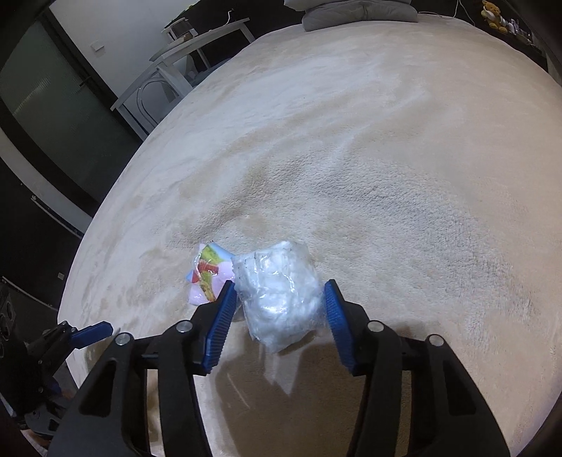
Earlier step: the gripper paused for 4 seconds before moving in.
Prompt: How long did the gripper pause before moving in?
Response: It paused for 4 seconds.

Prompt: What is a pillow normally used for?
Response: It is normally used to support the head while resting or sleeping.

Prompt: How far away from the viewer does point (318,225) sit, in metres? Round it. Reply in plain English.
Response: From the lens, point (318,225) is about 0.14m away.

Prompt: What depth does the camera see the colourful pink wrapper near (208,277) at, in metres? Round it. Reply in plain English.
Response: The colourful pink wrapper near (208,277) appears at a camera distance of 0.14m.

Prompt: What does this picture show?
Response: A black robotic gripper with blue fingertips is at a crinkled, shiny whitish object on a bed with a beige cover, with a small colourful item beside it.

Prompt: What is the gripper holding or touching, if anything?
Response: A crinkled, shiny whitish object.

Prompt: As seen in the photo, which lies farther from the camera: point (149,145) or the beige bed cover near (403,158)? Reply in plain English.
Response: As for point (149,145) and the beige bed cover near (403,158), the farther away is point (149,145).

